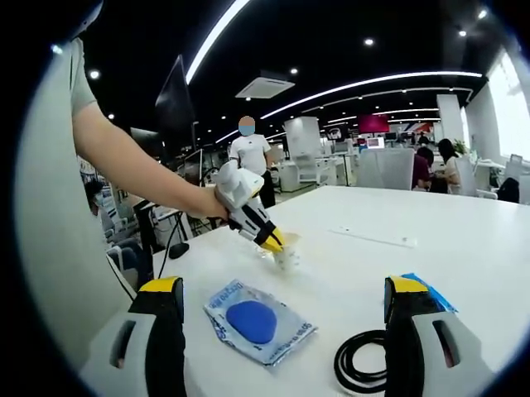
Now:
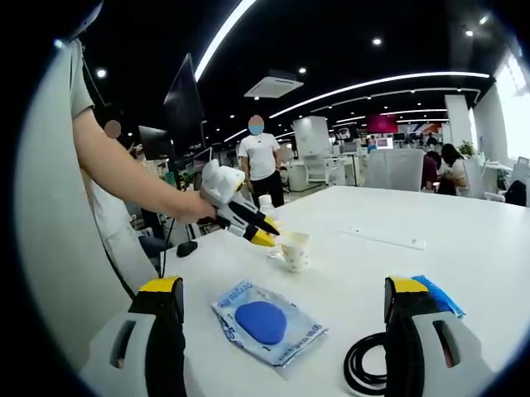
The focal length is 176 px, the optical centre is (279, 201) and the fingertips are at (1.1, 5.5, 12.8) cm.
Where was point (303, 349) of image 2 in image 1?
[293, 347]
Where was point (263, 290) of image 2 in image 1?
[254, 290]
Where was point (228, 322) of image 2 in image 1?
[220, 322]
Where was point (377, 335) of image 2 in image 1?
[368, 333]
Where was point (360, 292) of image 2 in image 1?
[352, 290]
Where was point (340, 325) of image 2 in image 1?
[331, 323]
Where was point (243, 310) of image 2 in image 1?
[234, 310]
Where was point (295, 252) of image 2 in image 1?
[285, 253]
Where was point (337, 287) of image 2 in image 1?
[327, 286]
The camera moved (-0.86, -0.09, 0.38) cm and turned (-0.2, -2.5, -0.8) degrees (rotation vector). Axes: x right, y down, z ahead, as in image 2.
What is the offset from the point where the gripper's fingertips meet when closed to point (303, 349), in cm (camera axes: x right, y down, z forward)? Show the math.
In image 1: (293, 347)
Lens distortion: too large to triangulate
Depth by eye ≈ 20.1 cm
Right of the camera ≈ 3.8 cm
Down from the camera ≈ 23.4 cm
From the fingertips = (right, down, depth) − fingertips = (3.8, 23.4, 20.1) − (1.1, 5.5, 12.8) = (2.7, 17.9, 7.3) cm
Between the fingers? no
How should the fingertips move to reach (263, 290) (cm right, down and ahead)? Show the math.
In image 1: (254, 290)
Lens distortion: small
Without the rotation = (254, 290) rotated by (0.2, 2.5, 0.8) degrees = (261, 288)
Parallax in x = 261 − 263 = -2 px, too small to triangulate
Depth by eye ≈ 34.6 cm
Right of the camera ≈ -3.4 cm
Down from the camera ≈ 19.6 cm
From the fingertips = (right, down, depth) − fingertips = (-3.4, 19.6, 34.6) − (1.1, 5.5, 12.8) = (-4.5, 14.1, 21.8) cm
Between the fingers? no
